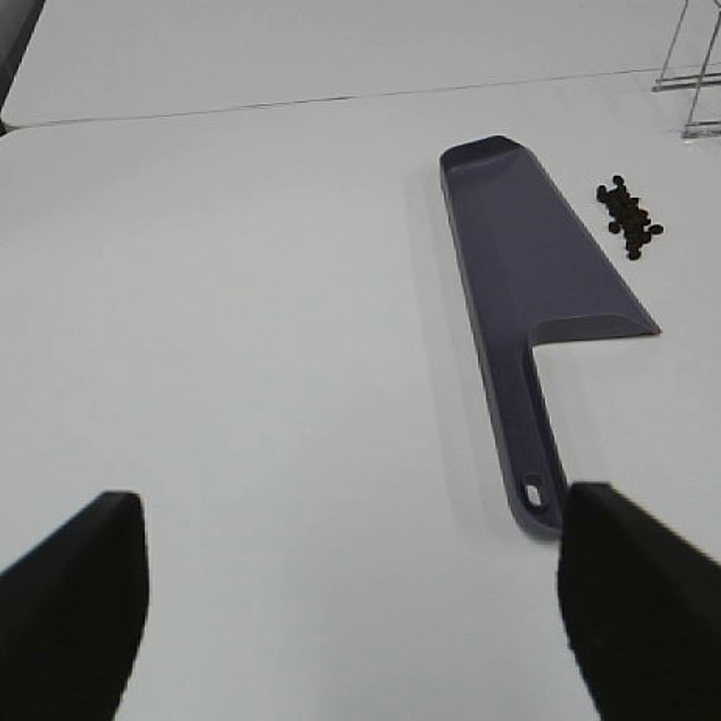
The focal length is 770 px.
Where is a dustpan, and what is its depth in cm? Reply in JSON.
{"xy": [541, 296], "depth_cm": 49.4}
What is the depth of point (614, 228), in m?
0.533
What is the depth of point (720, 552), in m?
0.380
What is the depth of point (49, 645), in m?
0.085
